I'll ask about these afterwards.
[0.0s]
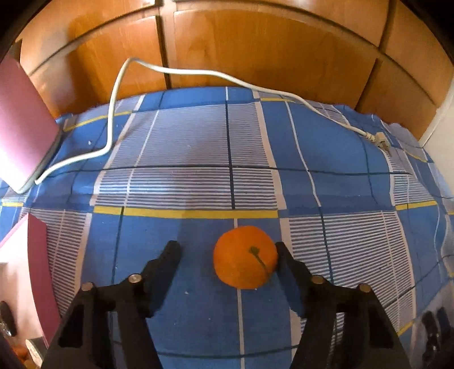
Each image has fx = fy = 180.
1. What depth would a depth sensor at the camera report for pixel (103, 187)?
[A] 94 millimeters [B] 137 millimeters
[B]
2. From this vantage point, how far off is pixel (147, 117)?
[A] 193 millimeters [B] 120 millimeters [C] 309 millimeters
[A]
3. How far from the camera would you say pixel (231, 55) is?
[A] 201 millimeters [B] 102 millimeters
[A]
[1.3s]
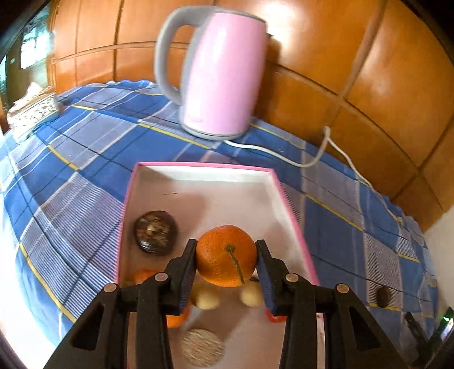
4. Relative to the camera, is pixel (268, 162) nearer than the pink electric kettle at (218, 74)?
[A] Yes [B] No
[B]
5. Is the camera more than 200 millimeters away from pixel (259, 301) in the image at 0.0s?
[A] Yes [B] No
[B]
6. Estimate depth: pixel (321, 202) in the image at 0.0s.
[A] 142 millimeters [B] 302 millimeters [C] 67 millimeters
[A]
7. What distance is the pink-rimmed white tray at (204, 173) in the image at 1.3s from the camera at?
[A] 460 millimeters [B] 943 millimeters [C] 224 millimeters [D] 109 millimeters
[C]
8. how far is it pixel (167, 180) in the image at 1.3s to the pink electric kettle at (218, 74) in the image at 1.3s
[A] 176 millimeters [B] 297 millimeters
[A]
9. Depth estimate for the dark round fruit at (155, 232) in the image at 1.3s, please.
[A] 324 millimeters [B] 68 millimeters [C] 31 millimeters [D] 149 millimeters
[D]
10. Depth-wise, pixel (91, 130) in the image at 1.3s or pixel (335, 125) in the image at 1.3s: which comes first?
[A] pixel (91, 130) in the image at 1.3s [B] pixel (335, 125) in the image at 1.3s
[A]
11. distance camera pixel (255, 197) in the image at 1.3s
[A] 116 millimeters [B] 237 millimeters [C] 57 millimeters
[B]
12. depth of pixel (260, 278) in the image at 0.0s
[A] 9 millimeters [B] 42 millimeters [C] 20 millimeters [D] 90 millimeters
[D]
